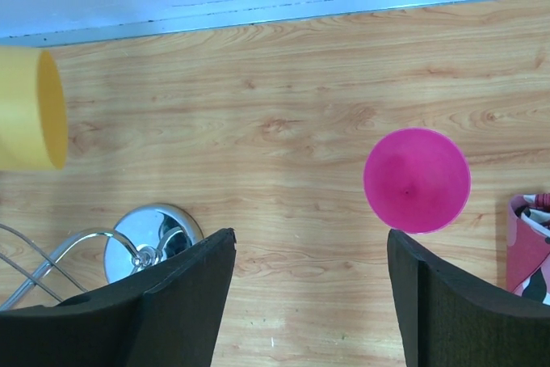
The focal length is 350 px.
Moving the yellow bowl at 26,121 away from the photo's centre by pushing: which side is the pusher on, left or right? Answer: right
Pushed sideways the short way to the frame's border, which border does the yellow bowl at 26,121 hit, left or right? Answer: left
